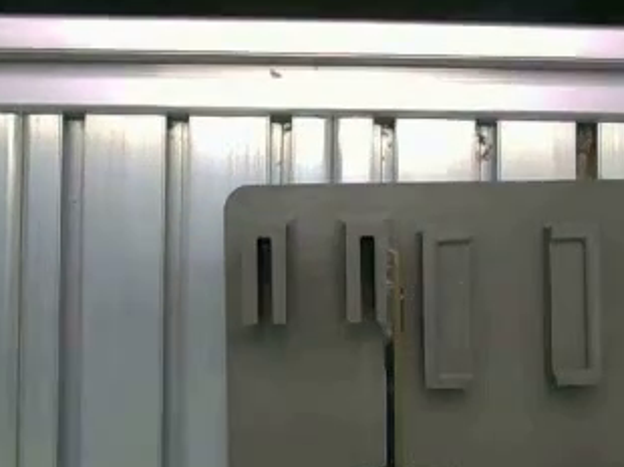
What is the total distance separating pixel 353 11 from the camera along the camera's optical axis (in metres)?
1.127

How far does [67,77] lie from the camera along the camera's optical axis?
30.9 centimetres

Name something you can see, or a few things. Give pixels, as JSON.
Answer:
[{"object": "ram", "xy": [391, 391]}]

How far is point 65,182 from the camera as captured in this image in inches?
12.32

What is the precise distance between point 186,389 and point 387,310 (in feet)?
0.285

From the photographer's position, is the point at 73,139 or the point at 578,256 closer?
the point at 578,256

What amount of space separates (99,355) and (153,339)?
22 mm

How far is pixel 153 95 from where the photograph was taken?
309 millimetres

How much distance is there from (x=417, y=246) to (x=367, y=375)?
0.052 m

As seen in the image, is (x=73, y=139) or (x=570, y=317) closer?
(x=570, y=317)

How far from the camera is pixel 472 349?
0.300 m

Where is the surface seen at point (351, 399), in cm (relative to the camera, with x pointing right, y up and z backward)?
(1.5, -6.2, -30.1)

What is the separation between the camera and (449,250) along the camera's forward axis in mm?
291

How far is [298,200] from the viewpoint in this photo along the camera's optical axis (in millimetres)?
301

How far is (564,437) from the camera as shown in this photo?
0.300 m

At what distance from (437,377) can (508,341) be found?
0.032 metres

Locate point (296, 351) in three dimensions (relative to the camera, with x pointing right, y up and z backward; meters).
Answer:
(-0.005, -0.044, -0.302)
